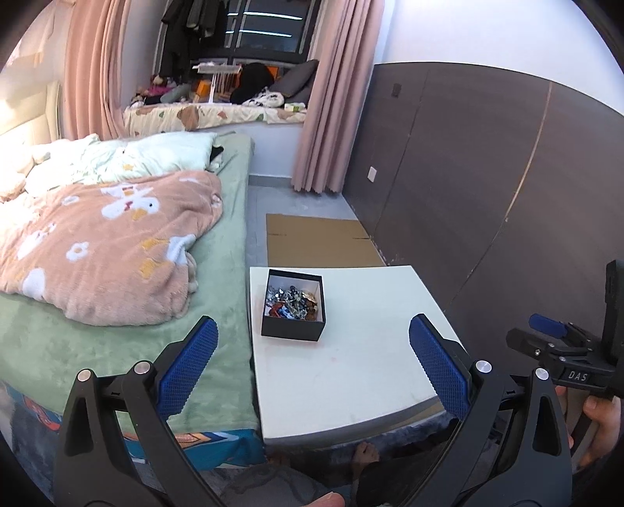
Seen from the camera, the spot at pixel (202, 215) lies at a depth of 0.633 m.
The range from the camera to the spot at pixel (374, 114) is 1.517 m.
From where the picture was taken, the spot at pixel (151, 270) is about 0.369 m away.
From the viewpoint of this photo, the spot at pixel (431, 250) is 1.028 m away.
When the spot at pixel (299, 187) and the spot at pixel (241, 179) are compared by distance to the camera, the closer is the spot at pixel (241, 179).
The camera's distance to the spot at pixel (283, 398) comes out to 0.319 m.
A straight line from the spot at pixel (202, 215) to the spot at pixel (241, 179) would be 0.361 m long.
